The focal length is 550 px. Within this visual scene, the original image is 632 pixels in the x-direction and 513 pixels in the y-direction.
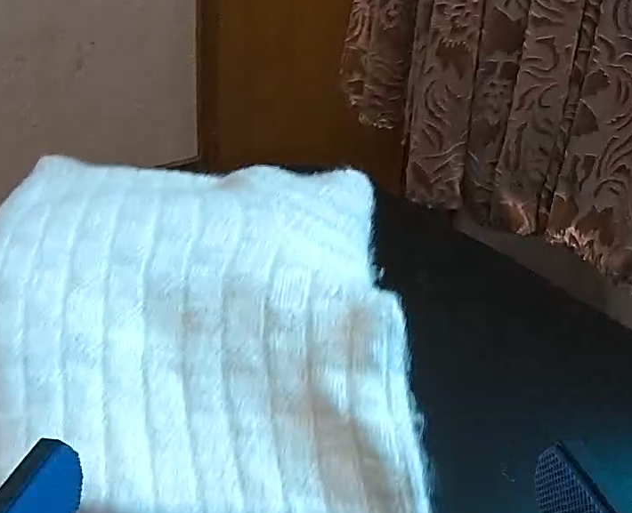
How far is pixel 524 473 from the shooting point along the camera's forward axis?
370 millimetres

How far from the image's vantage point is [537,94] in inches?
16.61

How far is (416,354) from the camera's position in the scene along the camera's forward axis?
486 millimetres

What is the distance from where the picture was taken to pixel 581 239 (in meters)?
0.45

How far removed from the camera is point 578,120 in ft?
1.34

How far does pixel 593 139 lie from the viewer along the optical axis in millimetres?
405
